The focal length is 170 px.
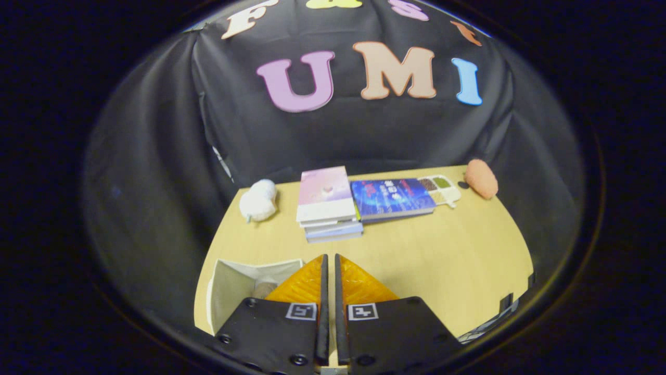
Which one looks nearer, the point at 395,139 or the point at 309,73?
the point at 309,73

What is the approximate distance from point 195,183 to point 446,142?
1.215 metres

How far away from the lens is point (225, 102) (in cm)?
53.8

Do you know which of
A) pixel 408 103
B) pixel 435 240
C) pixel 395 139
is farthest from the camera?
pixel 395 139

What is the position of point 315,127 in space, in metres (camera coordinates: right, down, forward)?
(-0.097, -0.334, 0.683)

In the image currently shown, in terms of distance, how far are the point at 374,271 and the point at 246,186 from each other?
33.10 inches

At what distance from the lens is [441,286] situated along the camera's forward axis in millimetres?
306

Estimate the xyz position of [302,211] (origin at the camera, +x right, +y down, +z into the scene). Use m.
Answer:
(-0.096, 0.053, 0.455)

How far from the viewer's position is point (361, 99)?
587mm

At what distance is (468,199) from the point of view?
0.513 meters

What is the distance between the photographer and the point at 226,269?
0.264m

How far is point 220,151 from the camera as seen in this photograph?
2.323 feet

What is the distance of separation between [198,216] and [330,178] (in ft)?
1.999

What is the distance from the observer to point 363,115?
643mm

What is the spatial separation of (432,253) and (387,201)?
0.224 metres

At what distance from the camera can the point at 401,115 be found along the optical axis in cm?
63.0

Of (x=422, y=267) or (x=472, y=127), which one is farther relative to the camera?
(x=472, y=127)

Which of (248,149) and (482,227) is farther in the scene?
(248,149)

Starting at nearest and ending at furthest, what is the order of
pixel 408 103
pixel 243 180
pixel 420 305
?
1. pixel 420 305
2. pixel 408 103
3. pixel 243 180

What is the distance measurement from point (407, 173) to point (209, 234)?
3.229 feet

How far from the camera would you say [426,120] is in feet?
2.075

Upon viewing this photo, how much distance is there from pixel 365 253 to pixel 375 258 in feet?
0.107

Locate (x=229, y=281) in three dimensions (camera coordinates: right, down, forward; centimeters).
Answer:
(-22.7, 20.8, 25.9)
